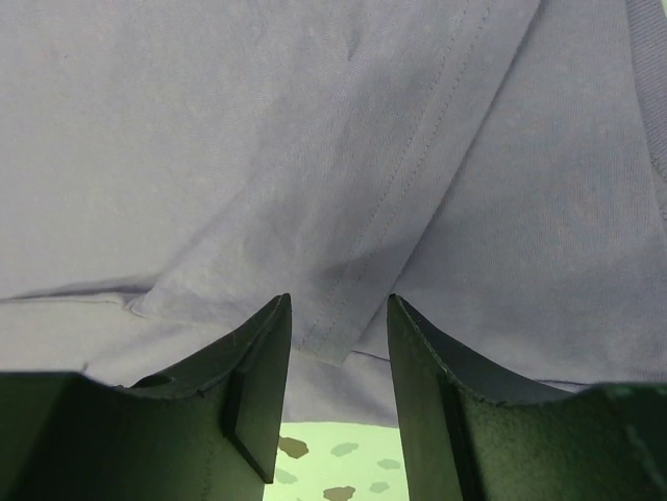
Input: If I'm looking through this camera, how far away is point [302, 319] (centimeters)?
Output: 18.5 cm.
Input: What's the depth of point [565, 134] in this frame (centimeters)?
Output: 13.4 cm.
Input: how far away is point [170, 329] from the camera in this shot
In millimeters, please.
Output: 212 mm.
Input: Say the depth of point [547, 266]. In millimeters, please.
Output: 151 mm.
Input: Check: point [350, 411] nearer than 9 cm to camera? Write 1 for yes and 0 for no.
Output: 0
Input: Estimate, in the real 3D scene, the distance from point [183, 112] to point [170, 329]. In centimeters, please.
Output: 11.0 cm.
